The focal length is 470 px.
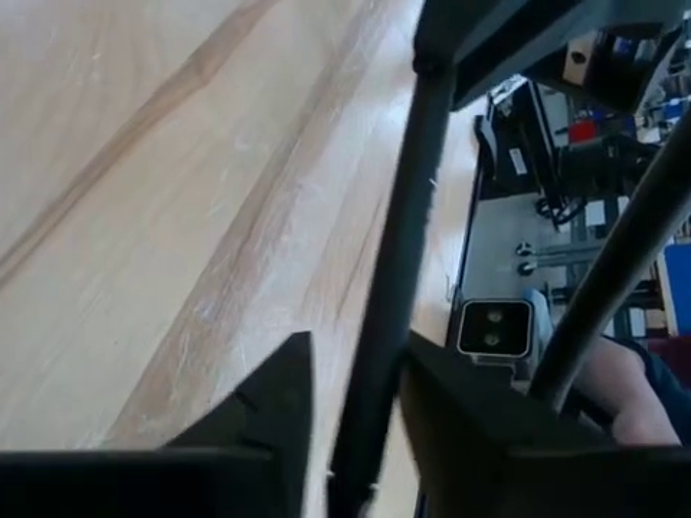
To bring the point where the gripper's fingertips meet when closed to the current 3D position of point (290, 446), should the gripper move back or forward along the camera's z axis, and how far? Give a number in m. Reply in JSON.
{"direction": "back", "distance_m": 0.041}

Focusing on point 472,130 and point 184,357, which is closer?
point 184,357

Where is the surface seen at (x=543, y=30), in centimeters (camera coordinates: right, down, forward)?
(4.8, -5.6, 11.9)

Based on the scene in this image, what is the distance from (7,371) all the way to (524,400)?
0.341 feet

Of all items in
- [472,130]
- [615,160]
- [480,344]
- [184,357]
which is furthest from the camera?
[615,160]

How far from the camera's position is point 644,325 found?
138.78 inches

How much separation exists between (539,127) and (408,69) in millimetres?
383

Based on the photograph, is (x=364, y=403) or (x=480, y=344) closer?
(x=364, y=403)

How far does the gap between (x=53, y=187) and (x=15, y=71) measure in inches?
1.13

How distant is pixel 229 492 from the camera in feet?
0.13

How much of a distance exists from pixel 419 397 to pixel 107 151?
4.05 inches

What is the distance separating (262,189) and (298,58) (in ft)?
0.23

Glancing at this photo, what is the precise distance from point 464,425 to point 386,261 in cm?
3.6

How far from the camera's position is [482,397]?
7.2cm

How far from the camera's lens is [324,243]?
0.681ft

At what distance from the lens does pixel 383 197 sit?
26.2cm

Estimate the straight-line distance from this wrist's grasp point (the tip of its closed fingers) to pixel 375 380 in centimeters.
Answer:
2.2

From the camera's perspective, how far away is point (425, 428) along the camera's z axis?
85 mm

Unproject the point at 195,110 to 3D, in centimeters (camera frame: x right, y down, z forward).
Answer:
(-5.0, -5.0, 15.2)

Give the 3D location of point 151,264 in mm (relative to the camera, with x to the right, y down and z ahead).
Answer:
(-56, 1, 130)

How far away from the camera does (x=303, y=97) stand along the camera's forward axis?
208 mm

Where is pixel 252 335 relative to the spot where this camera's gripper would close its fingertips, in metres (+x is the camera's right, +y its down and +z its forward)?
(-0.034, 0.007, 0.052)

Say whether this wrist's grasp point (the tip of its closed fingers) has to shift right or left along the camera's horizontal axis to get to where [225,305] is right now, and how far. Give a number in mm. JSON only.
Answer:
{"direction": "left", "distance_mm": 41}

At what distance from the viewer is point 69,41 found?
0.12 m

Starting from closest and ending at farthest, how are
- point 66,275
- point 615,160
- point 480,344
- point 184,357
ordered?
1. point 66,275
2. point 184,357
3. point 480,344
4. point 615,160

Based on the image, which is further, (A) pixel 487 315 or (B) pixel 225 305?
(A) pixel 487 315

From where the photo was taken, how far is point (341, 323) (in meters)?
0.21
